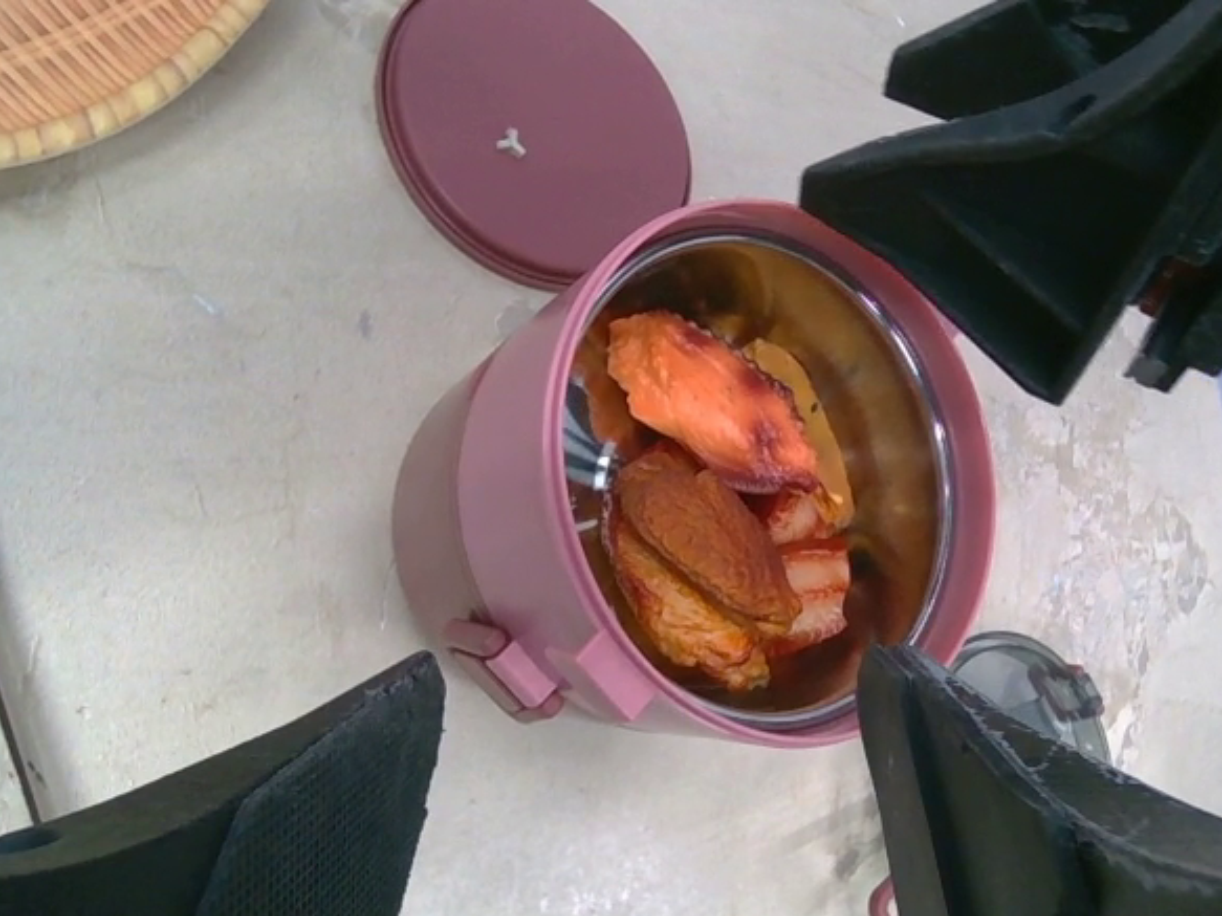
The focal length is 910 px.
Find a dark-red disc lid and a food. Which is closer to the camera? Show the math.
Dark-red disc lid: at (533, 124), depth ≈ 38.1 cm
Food: at (705, 397), depth ≈ 26.5 cm
Depths: 26.5 < 38.1
Answer: food
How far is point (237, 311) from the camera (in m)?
0.318
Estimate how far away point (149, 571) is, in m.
0.292
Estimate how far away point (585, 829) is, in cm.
36.2
